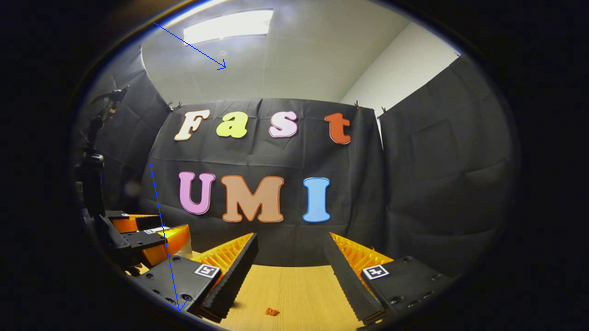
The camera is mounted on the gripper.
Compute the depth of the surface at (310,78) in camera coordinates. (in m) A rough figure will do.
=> about 2.0 metres
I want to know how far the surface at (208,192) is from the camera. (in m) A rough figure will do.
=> about 0.8 metres
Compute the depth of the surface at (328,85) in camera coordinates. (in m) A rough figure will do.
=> about 2.1 metres
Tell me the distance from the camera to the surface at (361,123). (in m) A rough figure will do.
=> about 1.0 metres
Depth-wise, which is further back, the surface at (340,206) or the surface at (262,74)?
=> the surface at (262,74)
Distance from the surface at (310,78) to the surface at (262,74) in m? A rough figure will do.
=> about 0.8 metres
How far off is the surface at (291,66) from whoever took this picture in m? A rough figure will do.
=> about 1.7 metres
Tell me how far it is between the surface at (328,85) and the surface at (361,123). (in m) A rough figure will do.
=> about 1.8 metres
